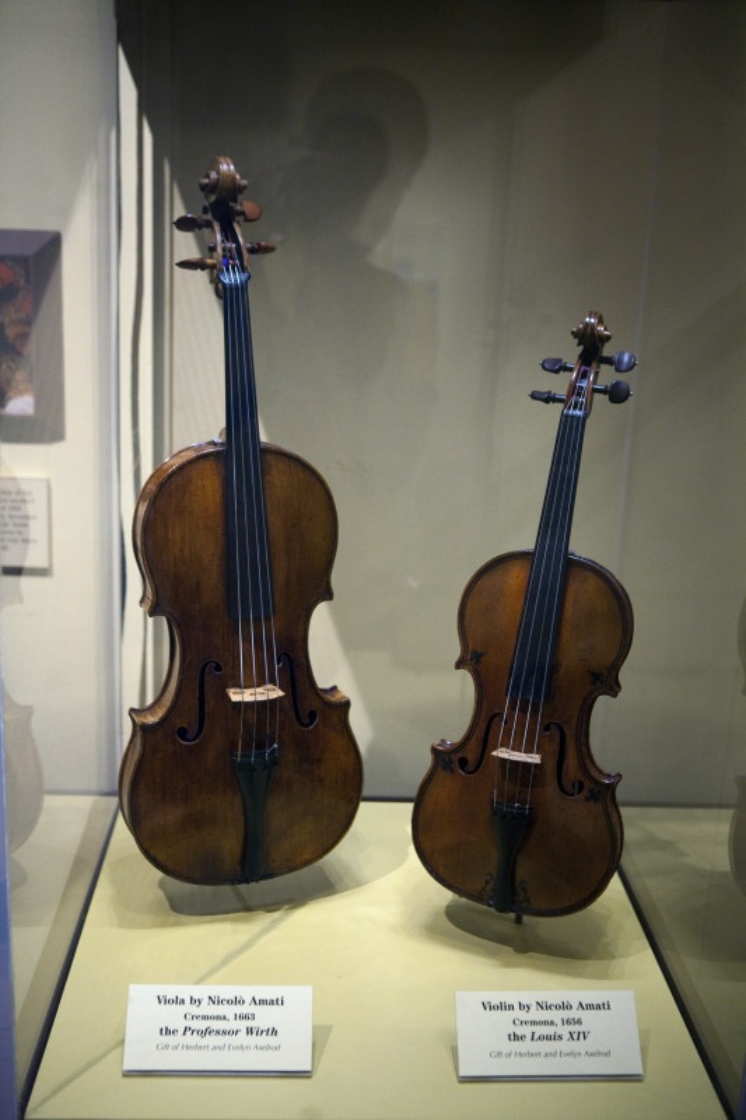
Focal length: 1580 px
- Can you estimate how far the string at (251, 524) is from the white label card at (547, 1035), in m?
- 0.542 metres
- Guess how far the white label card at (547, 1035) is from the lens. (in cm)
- 142.5 centimetres
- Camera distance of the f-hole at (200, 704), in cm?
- 152.7 centimetres
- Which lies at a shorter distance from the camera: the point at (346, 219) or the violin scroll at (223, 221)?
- the violin scroll at (223, 221)
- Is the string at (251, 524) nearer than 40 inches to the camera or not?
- no
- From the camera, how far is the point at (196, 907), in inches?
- 64.0 inches
